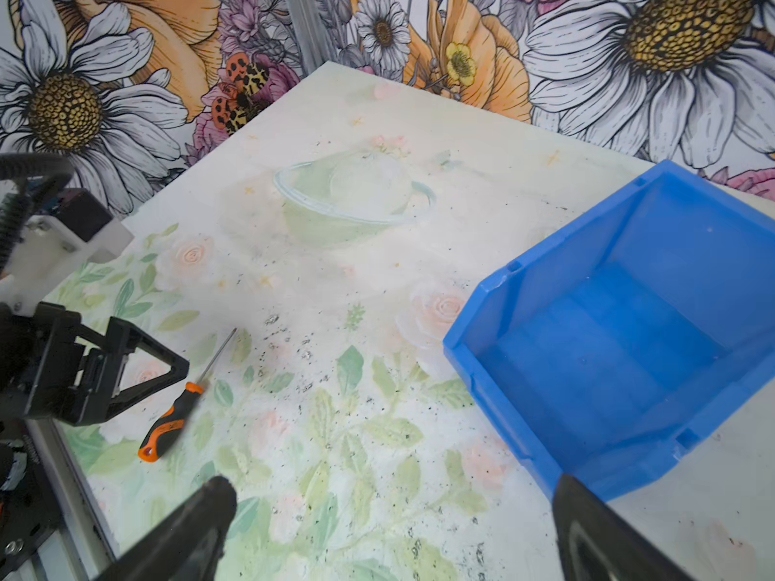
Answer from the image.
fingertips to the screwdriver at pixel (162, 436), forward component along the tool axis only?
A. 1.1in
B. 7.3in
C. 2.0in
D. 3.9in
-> B.
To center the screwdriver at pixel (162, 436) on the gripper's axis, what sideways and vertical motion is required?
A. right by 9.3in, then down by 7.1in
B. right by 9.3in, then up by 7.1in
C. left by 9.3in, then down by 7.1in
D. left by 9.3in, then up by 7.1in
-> C.
